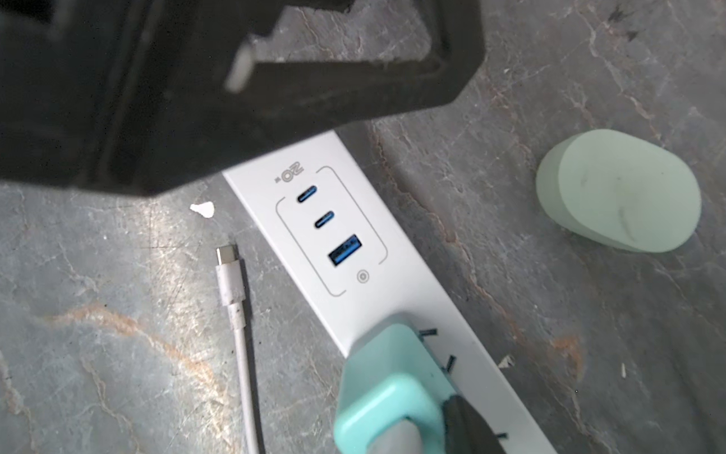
the pale green oval headset case @ (618,191)/the white power strip @ (349,230) closer to camera: The white power strip.
the spot at (350,230) vs the spot at (246,358) closest: The spot at (350,230).
dist the pale green oval headset case @ (618,191) to the spot at (350,230): 13cm.
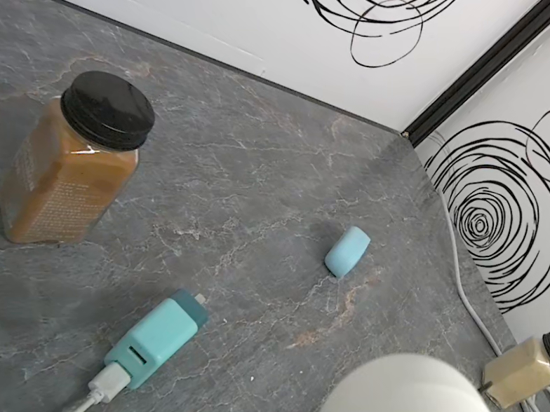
the spot at (234,199)/the spot at (451,280) closer to camera: The spot at (234,199).
the spot at (184,115) vs the loose adapter @ (161,342) closest: The loose adapter @ (161,342).
dist the spot at (58,183) to the loose adapter @ (161,342): 10cm.
